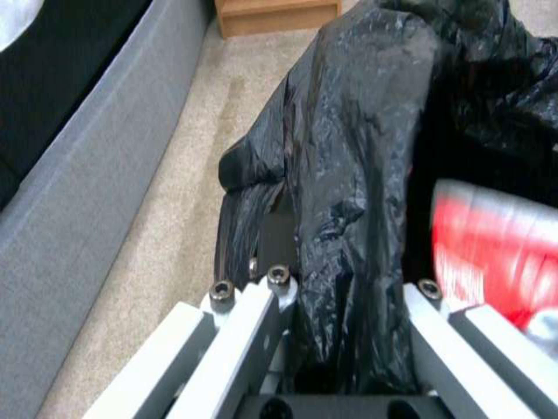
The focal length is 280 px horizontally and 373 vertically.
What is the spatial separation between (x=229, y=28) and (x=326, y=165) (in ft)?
3.209

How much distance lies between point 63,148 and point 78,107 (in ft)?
0.245

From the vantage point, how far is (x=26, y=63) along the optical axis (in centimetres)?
42.1

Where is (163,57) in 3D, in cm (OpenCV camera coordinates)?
(-28.5, -27.8, 70.0)

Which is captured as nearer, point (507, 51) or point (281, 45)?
point (507, 51)

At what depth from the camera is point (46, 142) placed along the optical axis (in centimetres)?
45.5

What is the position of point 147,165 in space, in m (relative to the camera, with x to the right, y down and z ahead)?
(-0.296, -0.071, 0.642)

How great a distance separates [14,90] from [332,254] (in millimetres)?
524

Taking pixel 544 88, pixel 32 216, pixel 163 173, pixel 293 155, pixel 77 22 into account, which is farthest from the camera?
pixel 163 173

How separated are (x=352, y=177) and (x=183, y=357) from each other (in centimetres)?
6.6

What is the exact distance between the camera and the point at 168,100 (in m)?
0.717

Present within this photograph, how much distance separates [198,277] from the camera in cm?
51.7

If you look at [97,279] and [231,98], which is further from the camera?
[231,98]

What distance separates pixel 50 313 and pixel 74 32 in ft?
1.174

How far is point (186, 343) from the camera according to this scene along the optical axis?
0.077m

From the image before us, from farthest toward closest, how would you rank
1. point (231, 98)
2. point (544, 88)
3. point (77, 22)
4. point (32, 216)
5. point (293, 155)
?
point (231, 98) → point (77, 22) → point (32, 216) → point (544, 88) → point (293, 155)

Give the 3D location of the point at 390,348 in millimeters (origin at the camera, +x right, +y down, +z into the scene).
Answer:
(31, 29, 79)

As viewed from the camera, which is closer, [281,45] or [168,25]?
[168,25]

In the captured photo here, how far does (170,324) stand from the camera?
8.1cm

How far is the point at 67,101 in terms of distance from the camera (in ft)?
1.597

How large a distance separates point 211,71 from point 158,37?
0.204 metres

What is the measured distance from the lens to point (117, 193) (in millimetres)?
557

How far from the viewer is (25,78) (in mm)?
421
